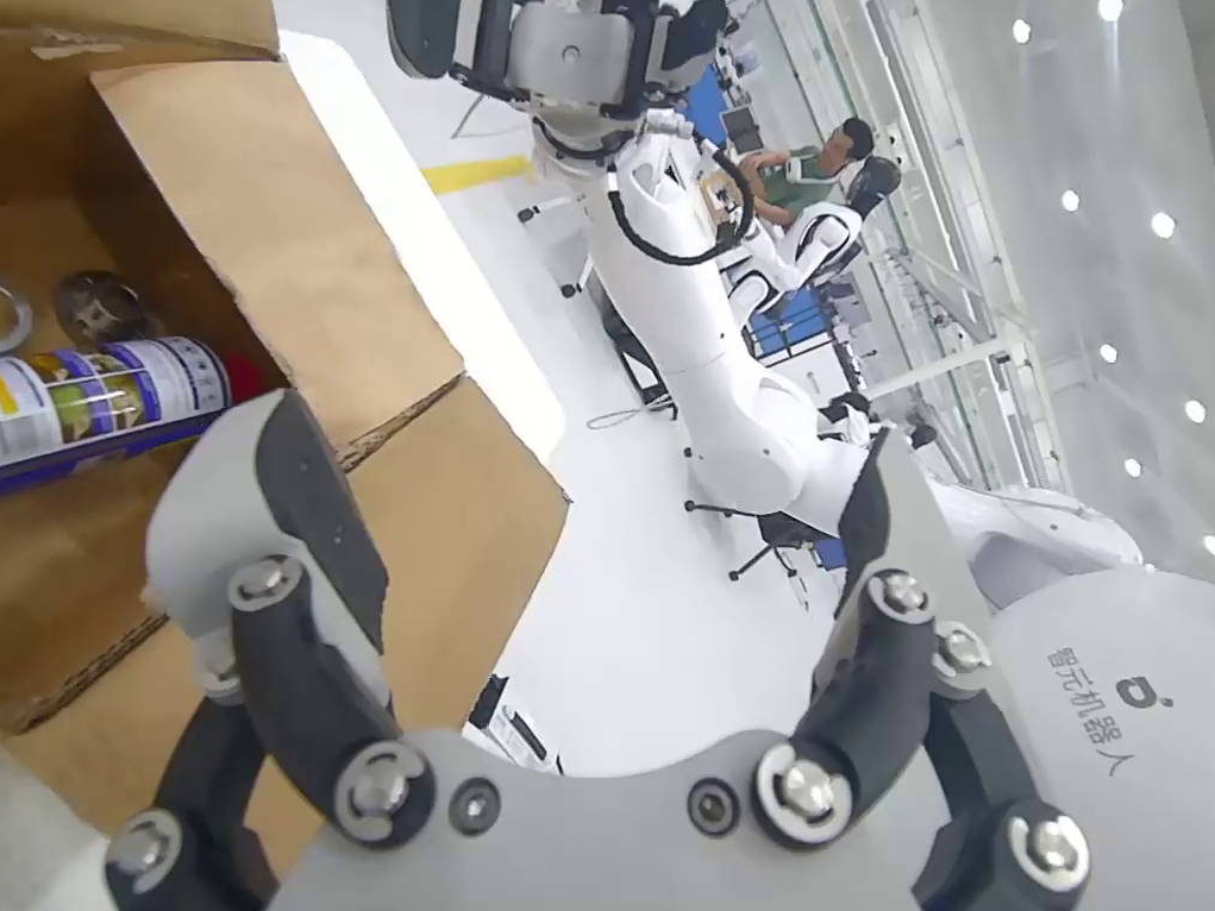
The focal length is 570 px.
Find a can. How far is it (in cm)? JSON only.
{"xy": [37, 427], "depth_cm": 25.2}
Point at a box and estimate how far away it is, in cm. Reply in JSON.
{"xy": [321, 255], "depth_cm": 33.7}
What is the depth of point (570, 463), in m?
2.21
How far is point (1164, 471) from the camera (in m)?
5.79
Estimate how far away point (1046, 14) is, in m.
5.96
